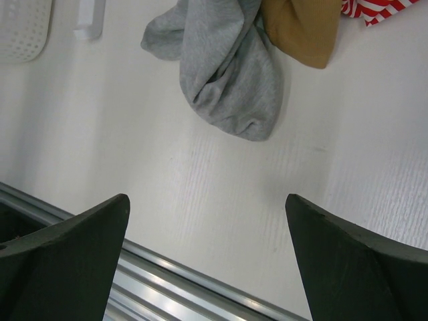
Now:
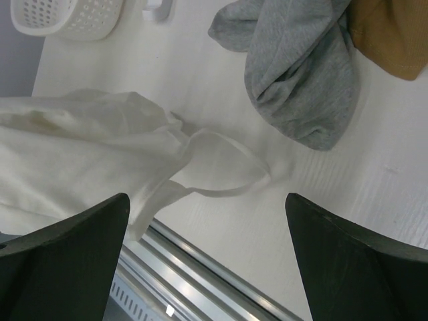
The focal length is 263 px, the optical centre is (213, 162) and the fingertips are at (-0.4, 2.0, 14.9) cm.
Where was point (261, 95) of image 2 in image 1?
[196, 97]
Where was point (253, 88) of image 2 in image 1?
[189, 92]
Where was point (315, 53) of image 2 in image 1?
[239, 54]
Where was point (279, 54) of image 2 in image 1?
[206, 57]
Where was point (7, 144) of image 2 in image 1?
out of view
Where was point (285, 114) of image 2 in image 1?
[221, 112]
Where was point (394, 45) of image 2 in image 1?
[301, 38]
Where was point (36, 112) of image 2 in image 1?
out of view
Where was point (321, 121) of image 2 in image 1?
[254, 114]
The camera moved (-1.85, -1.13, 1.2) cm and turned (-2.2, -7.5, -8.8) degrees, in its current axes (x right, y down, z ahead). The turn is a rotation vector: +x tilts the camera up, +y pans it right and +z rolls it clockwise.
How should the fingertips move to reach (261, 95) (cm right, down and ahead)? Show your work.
Same point in image 1: (196, 97)
Lens distortion: small
Corrected for the turn = (196, 97) rotated by (2.2, 7.5, 8.8) degrees = (241, 87)
Parallax in x = 241 - 261 = -20 px
Pixels from centre = 241 - 213 = 28 px
Depth = (focal length * move right - pixels from centre * move ahead) / parallax = (263 * (-1.85) - 28 * 1.2) / (-20) = (-486.55 - 33.6) / (-20) = -520.15 / (-20) = 26.0 cm
Right of the camera = (x - centre x) * depth / focal length = (261 - 213) * 26.0 / 263 = 4.7 cm
Down from the camera = (y - centre y) * depth / focal length = (95 - 162) * 26.0 / 263 = -6.6 cm
From the fingertips = (right, down, depth) - fingertips = (4.7, -6.6, 26.0) - (-0.4, 2.0, 14.9) = (5.1, -8.6, 11.1) cm
If I closed now, would that point be between the fingertips? no
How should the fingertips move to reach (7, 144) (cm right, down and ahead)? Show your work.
Same point in image 1: out of view, so can't triangulate
Estimated depth ~ 15.6 cm
Right of the camera ~ -12.4 cm
Down from the camera ~ -1.1 cm
From the fingertips = (right, down, depth) - fingertips = (-12.4, -1.1, 15.6) - (-0.4, 2.0, 14.9) = (-12.0, -3.1, 0.7) cm
If I closed now, would that point be between the fingertips? no
